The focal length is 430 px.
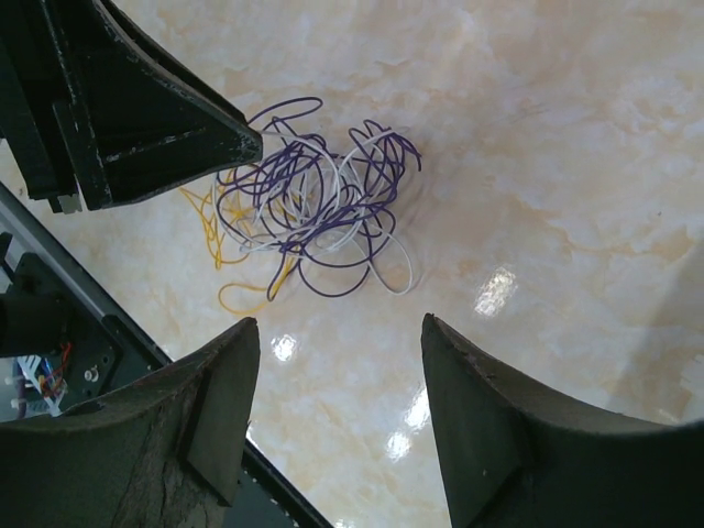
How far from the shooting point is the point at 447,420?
113 mm

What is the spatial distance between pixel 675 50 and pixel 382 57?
18.1 cm

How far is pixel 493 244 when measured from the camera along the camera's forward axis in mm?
275

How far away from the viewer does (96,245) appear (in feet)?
1.472

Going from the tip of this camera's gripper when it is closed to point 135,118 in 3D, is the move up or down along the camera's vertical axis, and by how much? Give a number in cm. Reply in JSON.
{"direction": "up", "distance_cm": 8.2}

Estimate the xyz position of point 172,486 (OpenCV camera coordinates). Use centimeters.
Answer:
(-3.1, 3.7, 7.3)

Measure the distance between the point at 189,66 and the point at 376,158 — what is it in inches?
8.89

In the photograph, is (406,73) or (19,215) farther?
(19,215)

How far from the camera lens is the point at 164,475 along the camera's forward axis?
2.75 inches

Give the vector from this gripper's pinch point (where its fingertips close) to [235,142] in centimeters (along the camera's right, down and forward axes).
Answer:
(-5.3, -8.1, 6.1)

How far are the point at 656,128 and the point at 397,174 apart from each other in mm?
155

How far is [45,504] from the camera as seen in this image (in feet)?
0.155

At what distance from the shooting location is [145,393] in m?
0.082

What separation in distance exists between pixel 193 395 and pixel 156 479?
1.9 cm

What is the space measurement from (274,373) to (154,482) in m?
0.281

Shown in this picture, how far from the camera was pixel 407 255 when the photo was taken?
0.300m

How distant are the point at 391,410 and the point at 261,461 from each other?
12.2 cm

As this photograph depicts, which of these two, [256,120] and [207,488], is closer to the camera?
[207,488]

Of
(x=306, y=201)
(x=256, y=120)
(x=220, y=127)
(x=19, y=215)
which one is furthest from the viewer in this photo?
(x=19, y=215)

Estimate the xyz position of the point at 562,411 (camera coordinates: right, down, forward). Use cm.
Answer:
(3.6, 2.5, 7.3)

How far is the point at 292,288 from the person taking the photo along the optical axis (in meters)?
0.339

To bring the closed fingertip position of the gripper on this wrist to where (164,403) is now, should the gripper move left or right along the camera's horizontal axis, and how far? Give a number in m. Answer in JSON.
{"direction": "left", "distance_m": 0.029}

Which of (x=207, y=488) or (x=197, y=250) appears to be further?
(x=197, y=250)

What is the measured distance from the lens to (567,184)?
259 mm

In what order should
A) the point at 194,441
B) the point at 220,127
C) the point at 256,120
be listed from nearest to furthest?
the point at 194,441
the point at 220,127
the point at 256,120

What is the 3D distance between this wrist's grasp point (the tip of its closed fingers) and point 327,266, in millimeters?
180

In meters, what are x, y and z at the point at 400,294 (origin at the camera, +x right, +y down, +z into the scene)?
(0.034, 0.018, 0.299)
